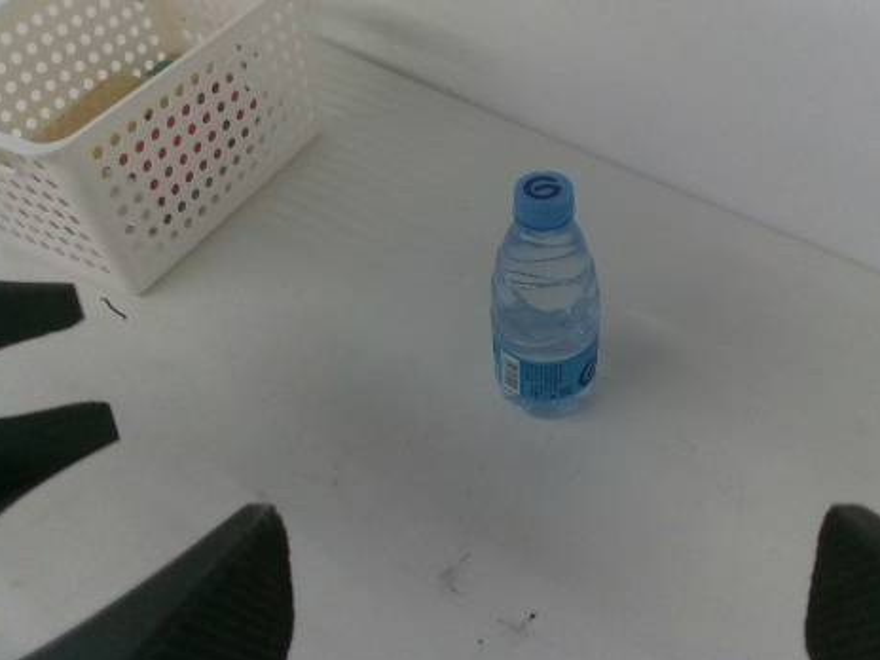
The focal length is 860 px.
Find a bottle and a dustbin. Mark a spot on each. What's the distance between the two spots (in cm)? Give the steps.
Bottle: at (549, 302), depth ≈ 46.5 cm
Dustbin: at (124, 131), depth ≈ 53.9 cm
Offset across the image ≈ 28.4 cm
Depth offset = 53.9 − 46.5 = 7.4 cm
Total distance = √(offset across the image² + depth offset²) = √(28.4² + 7.4²) = 29.3 cm
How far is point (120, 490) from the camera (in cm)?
53.2
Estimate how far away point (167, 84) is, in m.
0.554
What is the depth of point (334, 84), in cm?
81.3
